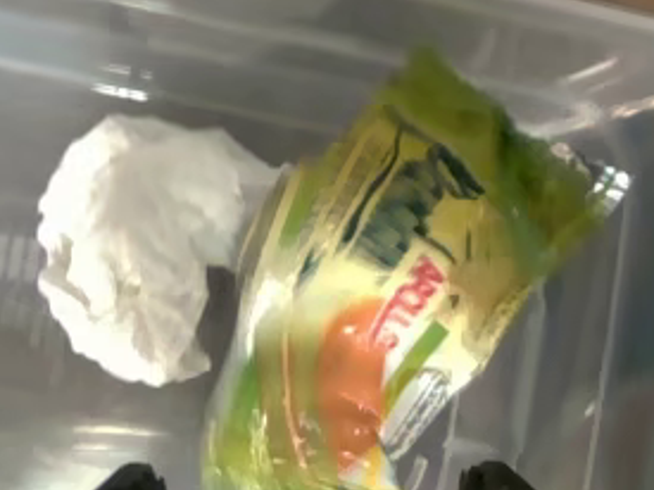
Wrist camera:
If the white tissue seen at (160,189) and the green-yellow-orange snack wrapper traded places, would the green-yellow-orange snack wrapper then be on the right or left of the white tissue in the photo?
Left.
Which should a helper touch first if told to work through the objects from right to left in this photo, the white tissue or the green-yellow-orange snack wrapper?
The green-yellow-orange snack wrapper.
